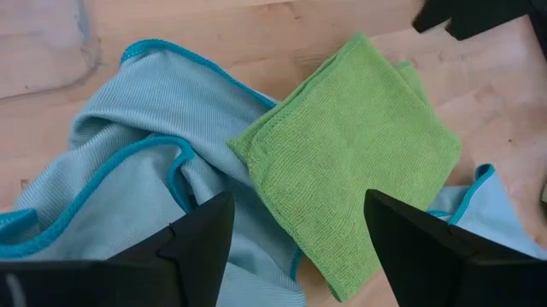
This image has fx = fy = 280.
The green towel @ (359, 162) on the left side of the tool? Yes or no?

no

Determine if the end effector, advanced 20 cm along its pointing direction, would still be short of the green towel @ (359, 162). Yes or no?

no

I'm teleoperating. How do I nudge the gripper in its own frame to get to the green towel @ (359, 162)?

right 5.5 cm, down 2.3 cm and forward 10.6 cm

